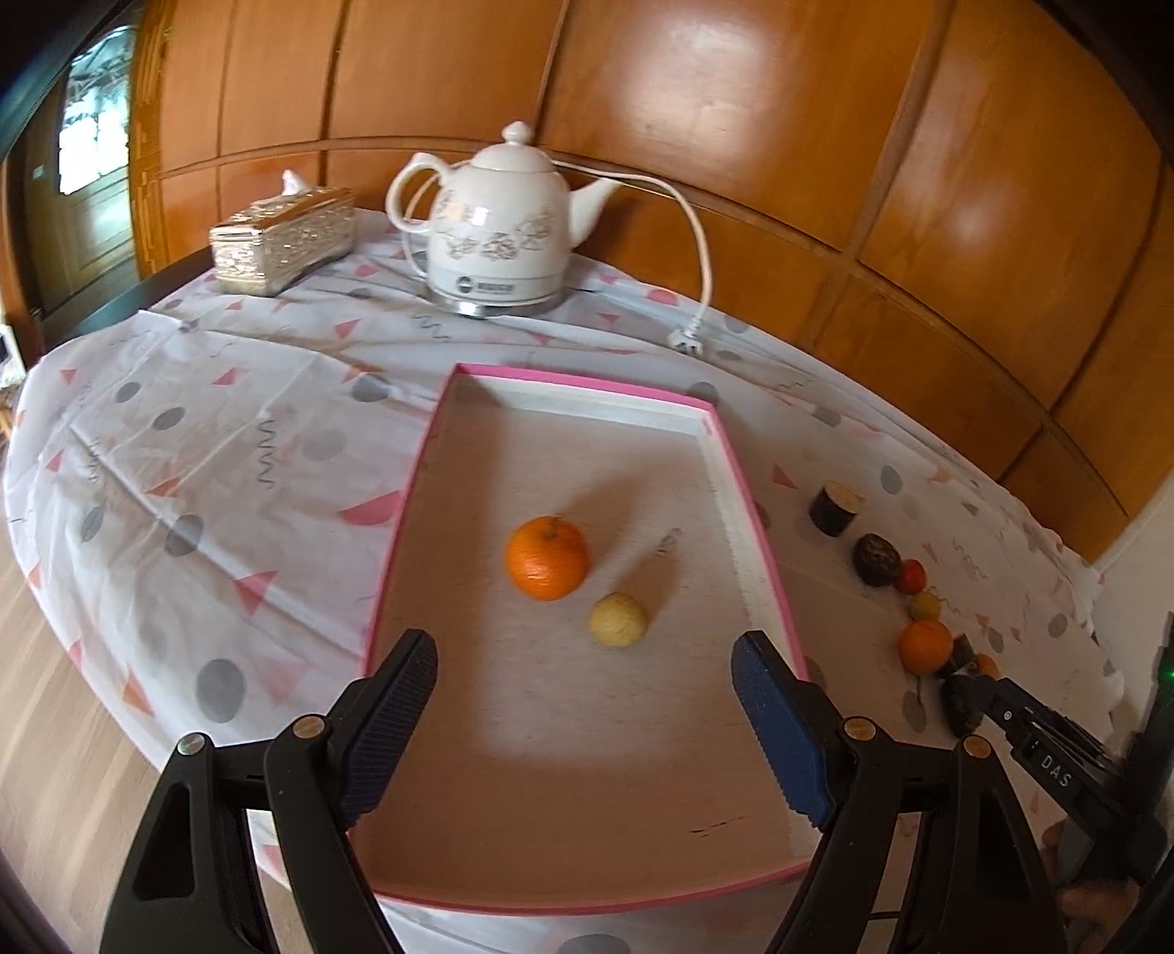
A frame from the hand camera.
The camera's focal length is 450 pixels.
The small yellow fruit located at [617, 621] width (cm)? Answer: 2.4
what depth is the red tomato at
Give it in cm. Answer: 28.2
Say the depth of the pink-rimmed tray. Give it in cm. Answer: 16.4
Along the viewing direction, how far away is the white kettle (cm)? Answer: 34.2
